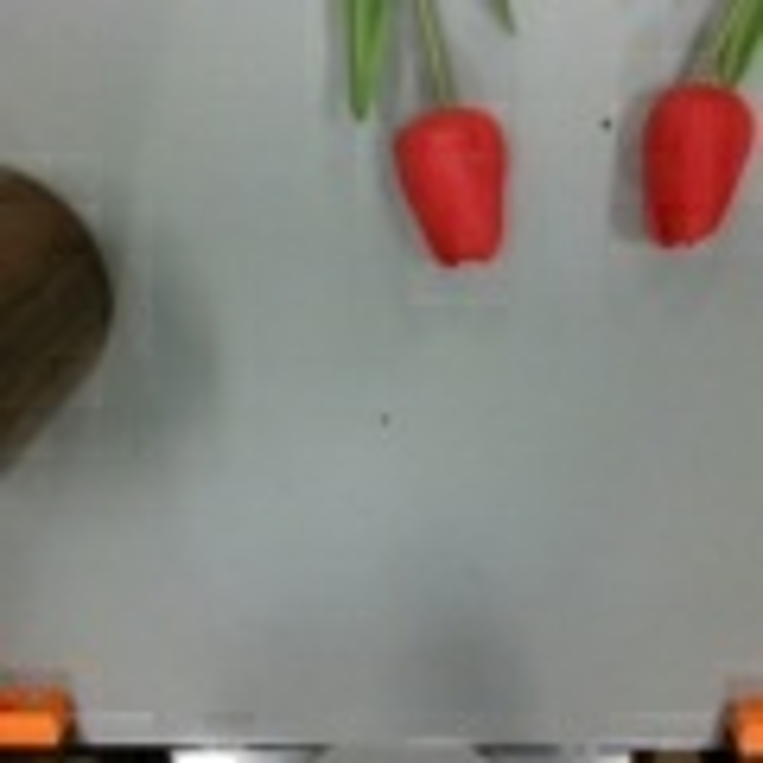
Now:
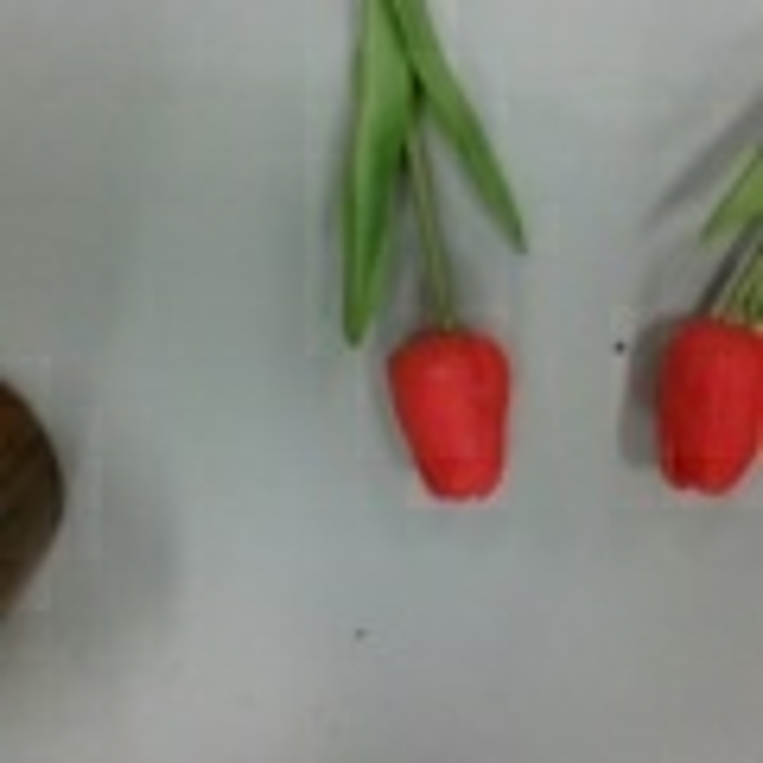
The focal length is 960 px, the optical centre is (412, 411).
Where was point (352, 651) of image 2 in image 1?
[377, 433]
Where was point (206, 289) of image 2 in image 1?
[226, 87]
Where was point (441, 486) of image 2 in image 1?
[447, 251]
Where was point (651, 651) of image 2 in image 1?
[647, 420]
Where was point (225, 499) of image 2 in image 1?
[255, 292]
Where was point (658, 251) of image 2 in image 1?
[638, 25]
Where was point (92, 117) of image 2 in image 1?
out of view
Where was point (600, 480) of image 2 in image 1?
[594, 256]
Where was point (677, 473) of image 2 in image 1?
[662, 230]
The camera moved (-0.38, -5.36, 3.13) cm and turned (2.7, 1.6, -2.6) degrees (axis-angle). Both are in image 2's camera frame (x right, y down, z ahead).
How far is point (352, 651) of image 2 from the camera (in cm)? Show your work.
Match in image 1: (377, 433)
Lens distortion: small
Without the rotation = (377, 433) rotated by (-2.7, -1.6, 2.6) degrees = (348, 476)
Shift in y = 476 − 651 = -175 px
Pixels from centre = 476 − 411 = 65 px
Depth = (focal length × move down − pixels from centre × move ahead) / shift = (960 × (-5.36) − 65 × 3.13) / (-175) = (-5145.6 − 203.45) / (-175) = -5349.05 / (-175) = 30.6 cm
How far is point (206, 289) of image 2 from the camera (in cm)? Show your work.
Match in image 1: (226, 87)
Lens distortion: small
Without the rotation = (226, 87) rotated by (-2.7, -1.6, 2.6) degrees = (215, 126)
Shift in y = 126 − 289 = -163 px
Pixels from centre = 126 − 411 = -285 px
Depth = (focal length × move down − pixels from centre × move ahead) / shift = (960 × (-5.36) − (-285) × 3.13) / (-163) = (-5145.6 − (-892.05)) / (-163) = -4253.55 / (-163) = 26.1 cm
